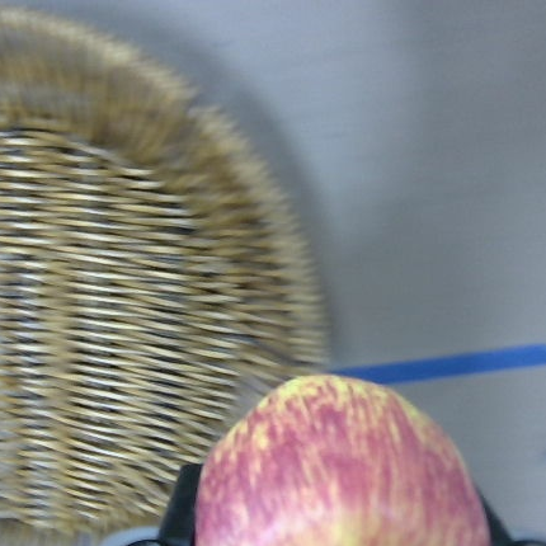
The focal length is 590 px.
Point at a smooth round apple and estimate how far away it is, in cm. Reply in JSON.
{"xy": [338, 502], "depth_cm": 10.5}
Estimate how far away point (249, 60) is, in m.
0.236
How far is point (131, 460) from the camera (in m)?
0.284
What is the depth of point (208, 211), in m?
0.237
